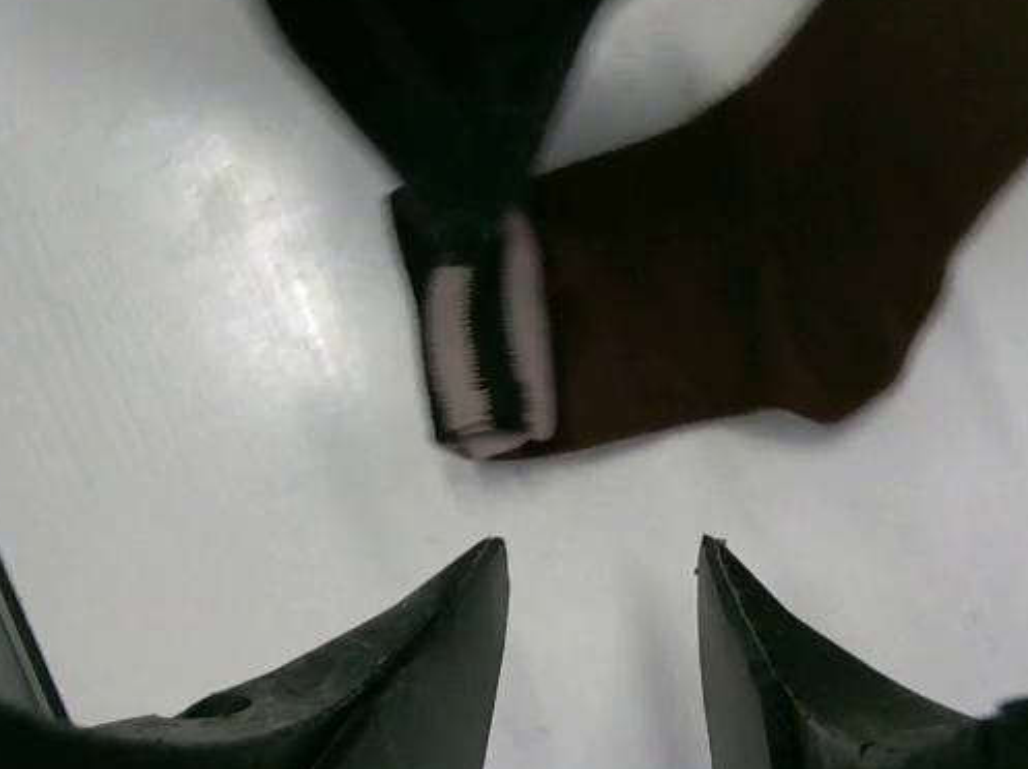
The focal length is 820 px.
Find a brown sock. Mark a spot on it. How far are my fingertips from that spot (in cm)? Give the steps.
Where the fingertips would meet: pixel (599, 562), depth ≈ 14.9 cm
Brown sock: pixel (747, 259), depth ≈ 23.4 cm
Ahead = object depth - fingertip depth = 23.4 - 14.9 = 8.5 cm
Right of the fingertips ≈ 3.9 cm
Down from the fingertips ≈ -7.6 cm
Total distance = √(ahead² + right² + down²) = √(8.5² + 3.9² + (-7.6)²) = 12.1 cm
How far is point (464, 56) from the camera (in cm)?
16.3
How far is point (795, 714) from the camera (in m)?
0.07
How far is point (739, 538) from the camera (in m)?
0.23
